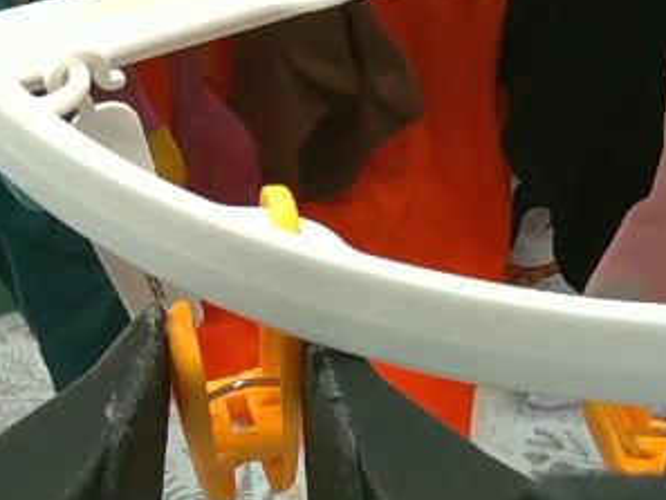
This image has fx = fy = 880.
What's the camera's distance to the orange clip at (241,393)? 0.138m
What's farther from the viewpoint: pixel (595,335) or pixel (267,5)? pixel (267,5)
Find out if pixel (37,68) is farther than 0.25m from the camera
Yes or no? no
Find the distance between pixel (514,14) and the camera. 0.506m
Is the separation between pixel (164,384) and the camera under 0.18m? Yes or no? yes
